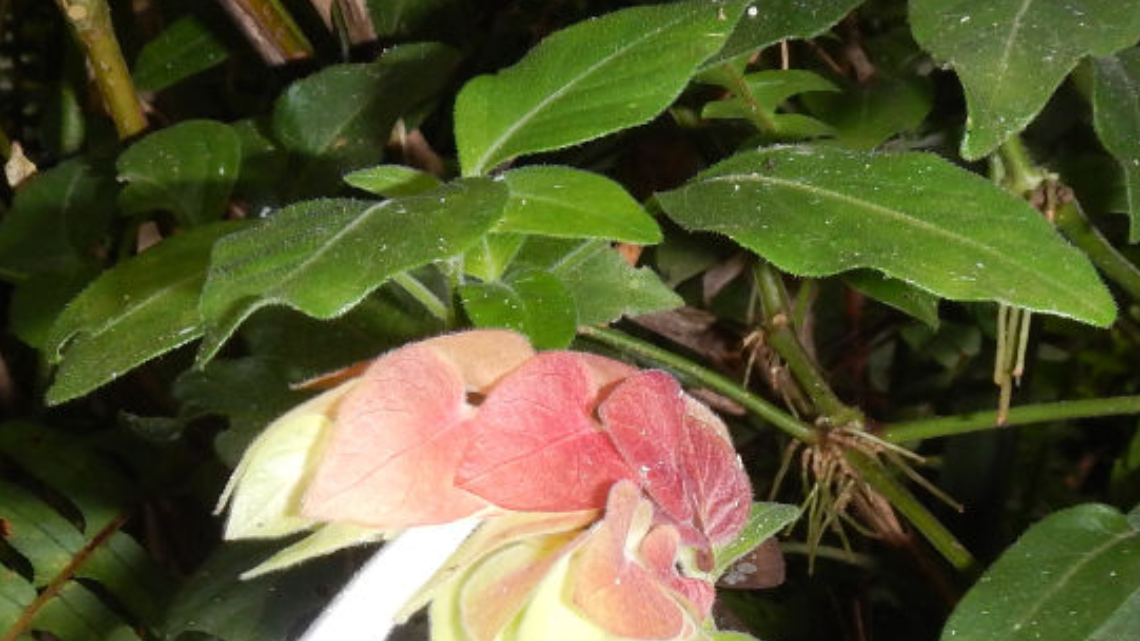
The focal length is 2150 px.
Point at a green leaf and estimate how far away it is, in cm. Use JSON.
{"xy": [890, 224], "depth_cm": 19.7}
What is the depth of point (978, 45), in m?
0.211
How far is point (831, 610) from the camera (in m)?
0.363
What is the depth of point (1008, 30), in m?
0.213
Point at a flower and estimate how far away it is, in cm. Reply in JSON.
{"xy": [477, 547], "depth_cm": 18.1}
